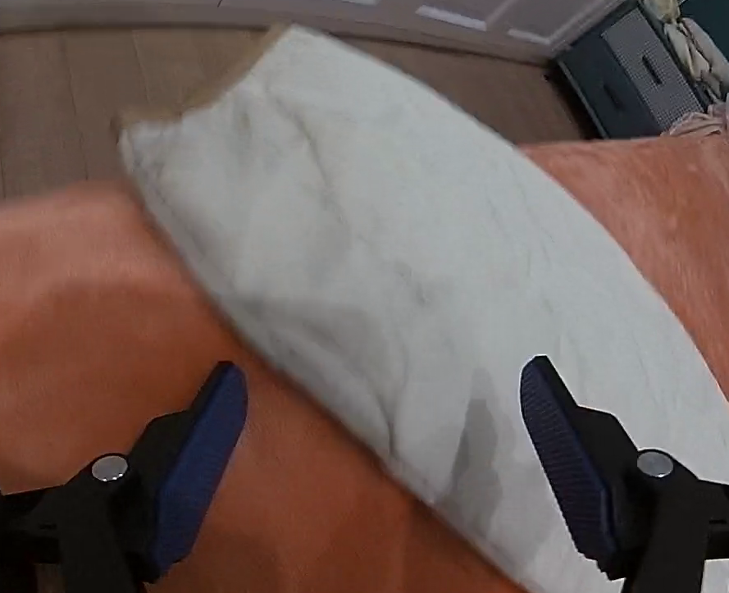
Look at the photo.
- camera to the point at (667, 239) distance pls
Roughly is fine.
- About 13 inches.
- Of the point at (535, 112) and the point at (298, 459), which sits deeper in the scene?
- The point at (535, 112), by depth.
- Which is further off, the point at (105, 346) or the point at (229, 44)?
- The point at (229, 44) is further away.
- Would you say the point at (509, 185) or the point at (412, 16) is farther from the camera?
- The point at (412, 16) is further away.
